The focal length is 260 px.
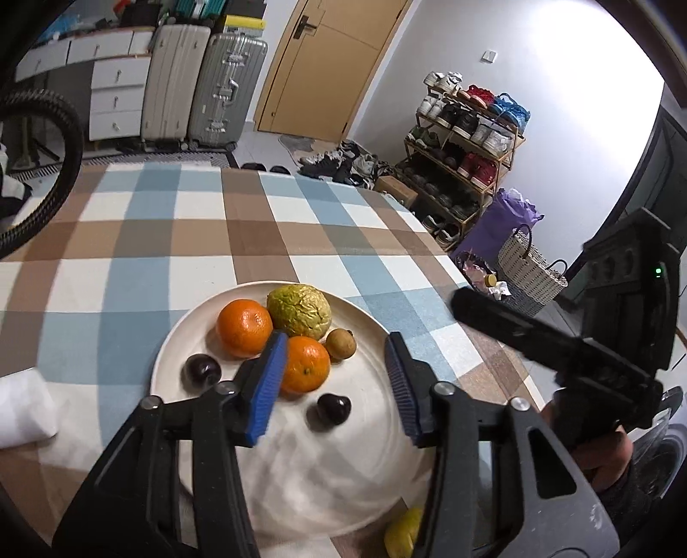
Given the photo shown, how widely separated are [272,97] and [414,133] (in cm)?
121.9

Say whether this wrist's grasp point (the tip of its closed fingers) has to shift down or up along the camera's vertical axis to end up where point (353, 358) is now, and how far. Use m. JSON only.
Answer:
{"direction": "down", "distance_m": 0.049}

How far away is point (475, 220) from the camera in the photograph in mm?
1545

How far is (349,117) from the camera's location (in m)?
2.208

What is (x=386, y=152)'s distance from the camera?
2310 millimetres

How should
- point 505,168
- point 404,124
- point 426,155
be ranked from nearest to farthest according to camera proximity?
point 505,168 → point 426,155 → point 404,124

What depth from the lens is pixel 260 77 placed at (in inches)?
65.28

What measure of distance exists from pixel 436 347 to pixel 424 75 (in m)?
2.442

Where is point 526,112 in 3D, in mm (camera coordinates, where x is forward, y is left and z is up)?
(1094, -1178, 983)

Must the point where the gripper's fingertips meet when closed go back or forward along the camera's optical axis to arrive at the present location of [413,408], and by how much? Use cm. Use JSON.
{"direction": "back", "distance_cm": 5.9}

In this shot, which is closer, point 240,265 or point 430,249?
point 240,265

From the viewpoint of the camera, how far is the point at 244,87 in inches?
48.69

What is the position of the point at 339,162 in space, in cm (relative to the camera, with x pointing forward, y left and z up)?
(185.4, -2.1, 80.4)

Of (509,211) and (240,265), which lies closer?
(240,265)

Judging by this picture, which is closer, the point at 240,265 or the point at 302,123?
the point at 240,265

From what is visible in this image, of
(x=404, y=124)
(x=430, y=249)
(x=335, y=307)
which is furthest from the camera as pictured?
(x=404, y=124)

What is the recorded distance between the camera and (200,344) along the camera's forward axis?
186 millimetres

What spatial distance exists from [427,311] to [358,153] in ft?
7.393

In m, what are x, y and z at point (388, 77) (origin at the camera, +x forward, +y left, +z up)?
(2.064, -0.516, 1.903)

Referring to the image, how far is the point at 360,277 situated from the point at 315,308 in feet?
0.461

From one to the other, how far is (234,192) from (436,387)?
38.4 centimetres

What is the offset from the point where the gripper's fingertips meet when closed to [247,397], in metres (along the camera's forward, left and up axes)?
(-0.058, 0.028, -0.005)

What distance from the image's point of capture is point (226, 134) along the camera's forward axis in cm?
142.9

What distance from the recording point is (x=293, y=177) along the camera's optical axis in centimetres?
47.2

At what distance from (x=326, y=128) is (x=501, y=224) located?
5.841 feet

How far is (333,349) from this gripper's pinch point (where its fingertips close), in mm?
100

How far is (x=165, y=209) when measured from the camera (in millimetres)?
288
